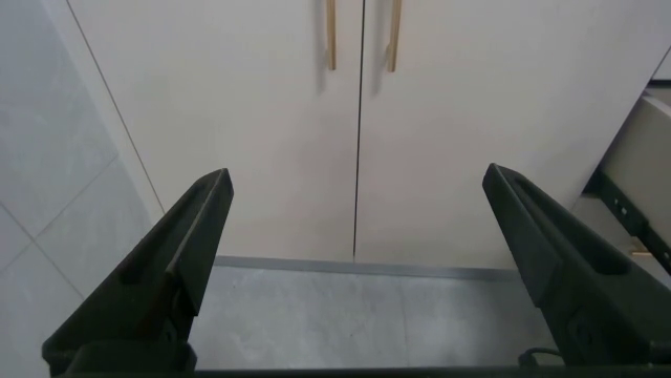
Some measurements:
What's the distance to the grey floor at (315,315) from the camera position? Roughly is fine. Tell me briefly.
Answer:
The grey floor at (315,315) sits 791 millimetres from the camera.
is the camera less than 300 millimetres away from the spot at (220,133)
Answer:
no
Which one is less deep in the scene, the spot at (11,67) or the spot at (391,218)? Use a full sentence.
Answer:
Of the spot at (11,67) and the spot at (391,218), nearest the camera position is the spot at (11,67).
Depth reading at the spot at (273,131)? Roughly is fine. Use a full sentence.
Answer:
The camera sees the spot at (273,131) at a depth of 563 millimetres.
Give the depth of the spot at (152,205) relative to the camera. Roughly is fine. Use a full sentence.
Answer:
From where the picture was taken, the spot at (152,205) is about 697 millimetres away.
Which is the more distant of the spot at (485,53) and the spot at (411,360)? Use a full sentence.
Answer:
Between the spot at (485,53) and the spot at (411,360), the more distant from the lens is the spot at (411,360).
